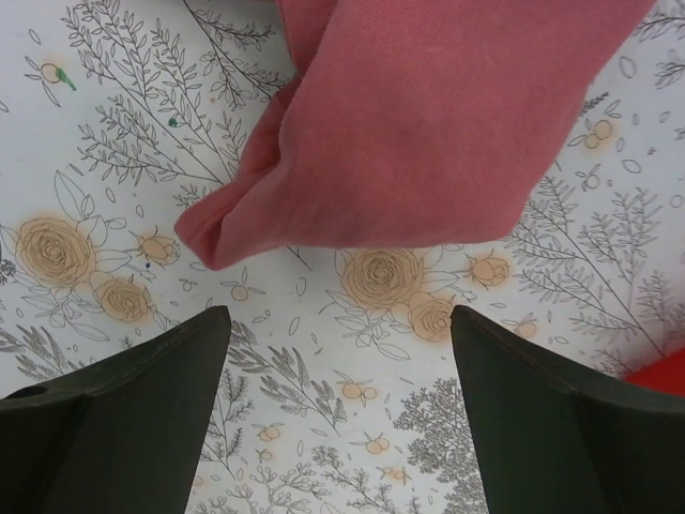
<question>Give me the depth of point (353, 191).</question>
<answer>Along the camera's viewing axis, point (353, 191) is 5.3 in out.</answer>
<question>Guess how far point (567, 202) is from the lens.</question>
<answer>In camera coordinates, point (567, 202) has a depth of 8.1 in.</answer>
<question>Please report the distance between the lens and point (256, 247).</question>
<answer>Seen from the camera, point (256, 247) lies at a depth of 6.3 in.</answer>
